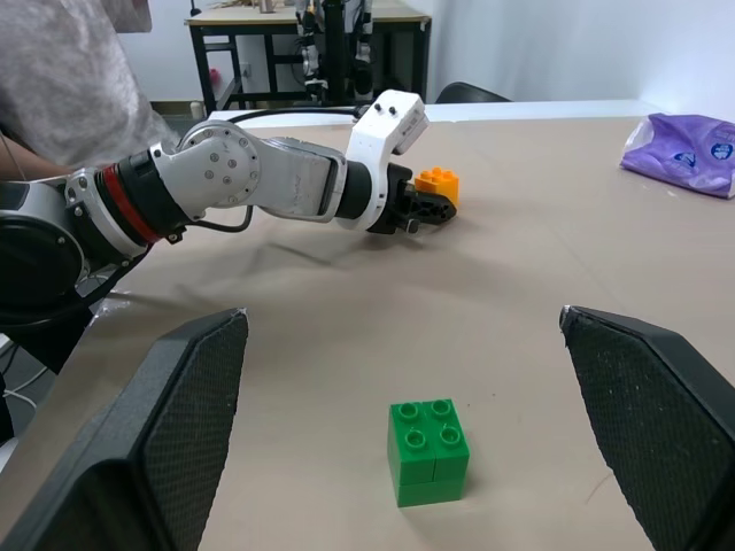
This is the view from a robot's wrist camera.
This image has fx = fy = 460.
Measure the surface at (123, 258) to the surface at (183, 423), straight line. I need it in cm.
That's roughly 23.4cm.
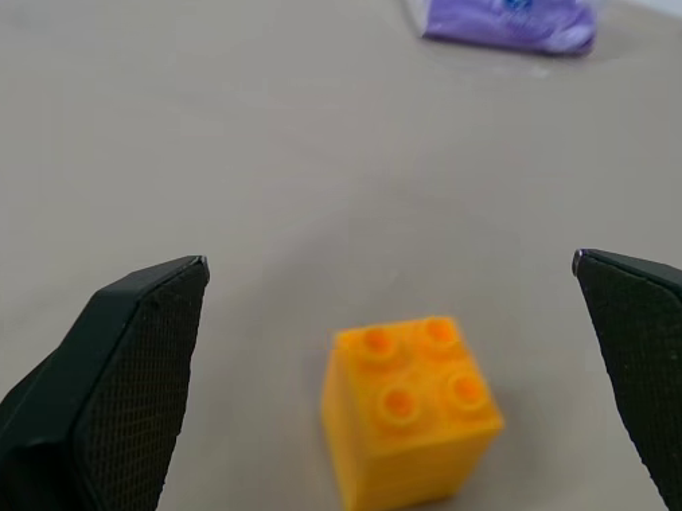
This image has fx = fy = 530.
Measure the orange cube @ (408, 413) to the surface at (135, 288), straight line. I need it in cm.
That's roughly 6.9cm.
